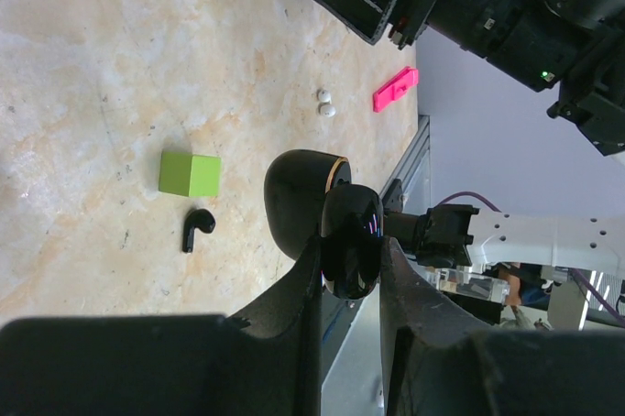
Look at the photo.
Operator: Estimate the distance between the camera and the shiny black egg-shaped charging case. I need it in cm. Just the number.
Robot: 14
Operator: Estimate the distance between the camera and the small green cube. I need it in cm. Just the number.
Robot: 23
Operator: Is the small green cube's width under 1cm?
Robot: No
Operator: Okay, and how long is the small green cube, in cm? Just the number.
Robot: 4
